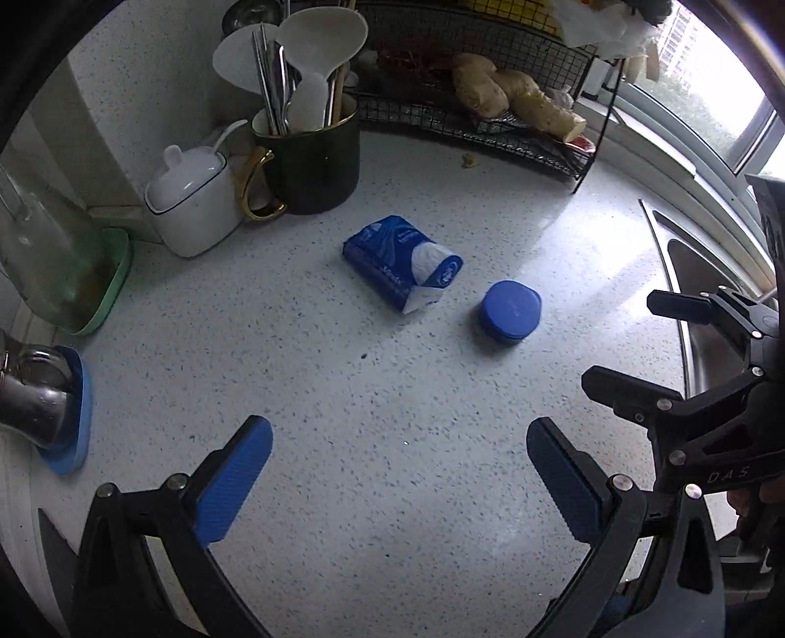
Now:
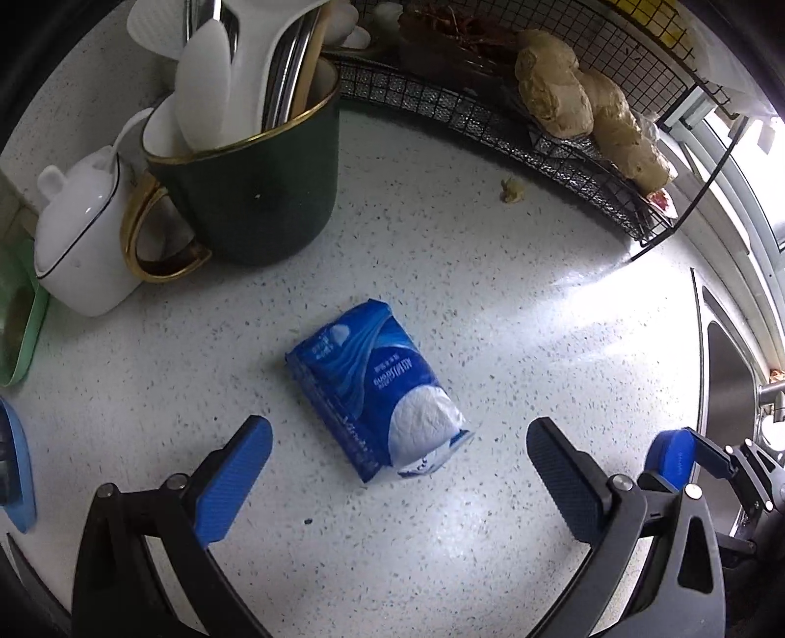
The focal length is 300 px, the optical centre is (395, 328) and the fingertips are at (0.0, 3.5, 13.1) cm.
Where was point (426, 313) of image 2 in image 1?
[424, 226]
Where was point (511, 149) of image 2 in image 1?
[463, 134]
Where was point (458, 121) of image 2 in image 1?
[426, 123]
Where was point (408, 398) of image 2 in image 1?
[419, 247]
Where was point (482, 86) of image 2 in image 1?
[436, 97]
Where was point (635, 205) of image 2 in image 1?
[559, 150]
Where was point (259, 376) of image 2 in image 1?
[325, 268]
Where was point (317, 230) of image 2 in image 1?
[351, 191]
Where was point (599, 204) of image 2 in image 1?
[532, 156]
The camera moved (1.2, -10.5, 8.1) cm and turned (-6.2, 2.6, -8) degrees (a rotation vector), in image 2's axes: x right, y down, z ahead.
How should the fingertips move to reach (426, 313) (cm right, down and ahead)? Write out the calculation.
Same point in image 1: (424, 226)
Lens distortion: small
Without the rotation = (424, 226) rotated by (6.2, -2.6, 8) degrees = (428, 193)
Shift in y = 193 - 313 = -120 px
Pixels from centre = 193 - 328 = -135 px
Depth = (focal length * move down - pixels from centre * move ahead) / shift = (300 * (-10.5) - (-135) * 8.1) / (-120) = (-3150 - (-1093.5)) / (-120) = -2056.5 / (-120) = 17.1 cm
Right of the camera = (x - centre x) * depth / focal length = (426 - 395) * 17.1 / 300 = 1.8 cm
Down from the camera = (y - centre y) * depth / focal length = (313 - 328) * 17.1 / 300 = -0.9 cm
From the fingertips = (right, down, depth) - fingertips = (1.8, -0.9, 17.1) - (0.0, 3.5, 13.1) = (1.8, -4.4, 4.0) cm
Would the fingertips close on that exact spot? no
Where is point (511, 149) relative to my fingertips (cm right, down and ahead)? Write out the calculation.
Same point in image 1: (463, 134)
Lens distortion: too large to triangulate
Estimated depth: about 17.9 cm
Right of the camera: about 8.5 cm
Down from the camera: about -13.1 cm
From the fingertips = (right, down, depth) - fingertips = (8.5, -13.1, 17.9) - (0.0, 3.5, 13.1) = (8.5, -16.6, 4.8) cm
Would the fingertips close on that exact spot? no
